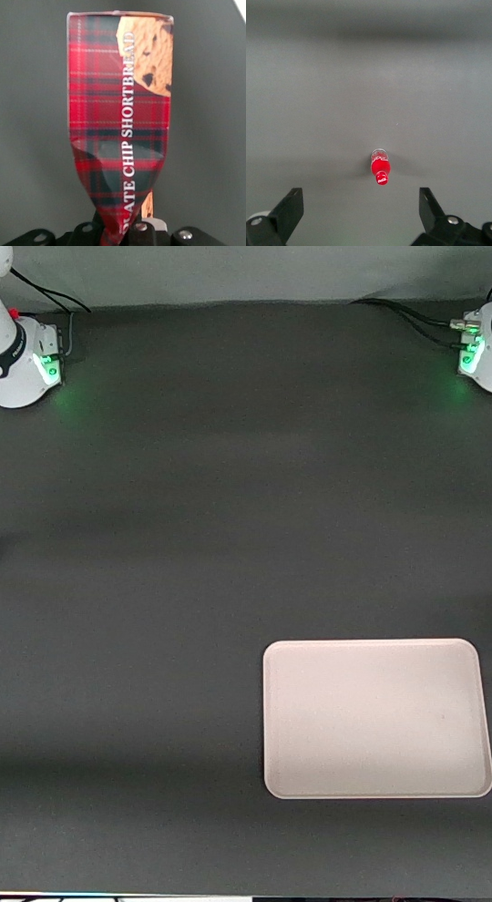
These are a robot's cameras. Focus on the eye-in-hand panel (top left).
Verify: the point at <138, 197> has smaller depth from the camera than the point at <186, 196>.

Yes

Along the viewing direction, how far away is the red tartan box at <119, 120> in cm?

10.0 centimetres

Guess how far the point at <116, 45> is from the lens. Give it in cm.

9.7 centimetres

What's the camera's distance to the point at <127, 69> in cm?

9.8 centimetres

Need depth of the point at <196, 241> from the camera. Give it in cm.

10.3 centimetres

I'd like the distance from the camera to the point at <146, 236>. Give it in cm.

11.0 centimetres

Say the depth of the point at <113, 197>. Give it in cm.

10.0 centimetres

